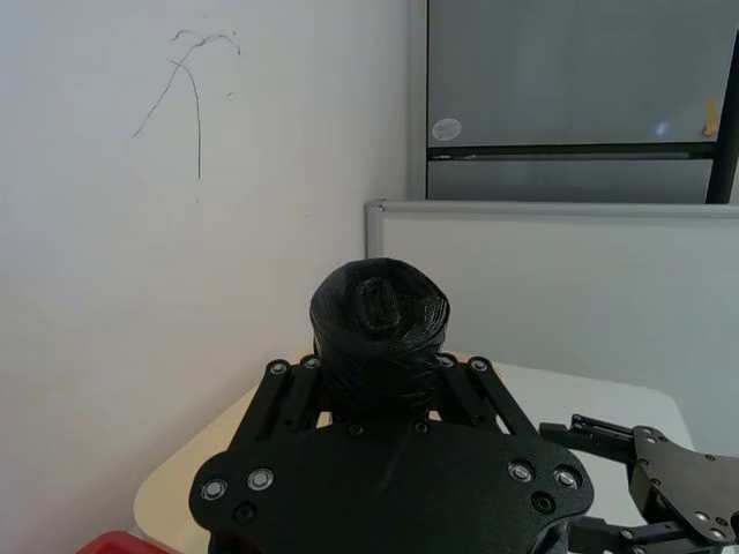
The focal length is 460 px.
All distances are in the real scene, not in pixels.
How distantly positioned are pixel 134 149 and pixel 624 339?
29.54 inches

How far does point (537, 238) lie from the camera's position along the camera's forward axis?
755 mm

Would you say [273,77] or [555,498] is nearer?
[555,498]

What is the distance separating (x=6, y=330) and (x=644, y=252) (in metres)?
0.789

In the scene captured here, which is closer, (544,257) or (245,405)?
(245,405)

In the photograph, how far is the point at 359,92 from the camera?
794 mm

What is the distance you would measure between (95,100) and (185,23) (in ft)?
0.452

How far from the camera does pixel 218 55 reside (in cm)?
48.5

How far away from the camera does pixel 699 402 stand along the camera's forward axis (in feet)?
2.395

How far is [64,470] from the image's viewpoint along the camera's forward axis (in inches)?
14.36

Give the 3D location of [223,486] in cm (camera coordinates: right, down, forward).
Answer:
(-3.2, 4.5, 9.9)

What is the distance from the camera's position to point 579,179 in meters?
0.944

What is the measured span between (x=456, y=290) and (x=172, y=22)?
0.595 metres

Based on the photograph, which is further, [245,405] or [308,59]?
[308,59]

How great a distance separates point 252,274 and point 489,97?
679 millimetres

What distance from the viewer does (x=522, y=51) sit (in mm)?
919

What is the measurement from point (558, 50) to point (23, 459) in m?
1.032

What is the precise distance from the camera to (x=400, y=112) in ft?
3.198

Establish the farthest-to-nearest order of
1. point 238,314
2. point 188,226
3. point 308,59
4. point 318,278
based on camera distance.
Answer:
point 318,278 → point 308,59 → point 238,314 → point 188,226

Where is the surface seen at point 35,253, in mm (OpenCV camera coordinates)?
(-247, -21, 332)

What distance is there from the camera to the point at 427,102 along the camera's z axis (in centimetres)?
100.9

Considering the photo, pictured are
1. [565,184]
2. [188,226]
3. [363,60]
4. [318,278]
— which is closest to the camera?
[188,226]

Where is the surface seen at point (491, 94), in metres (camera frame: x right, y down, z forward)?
(0.256, -0.399, 0.960)
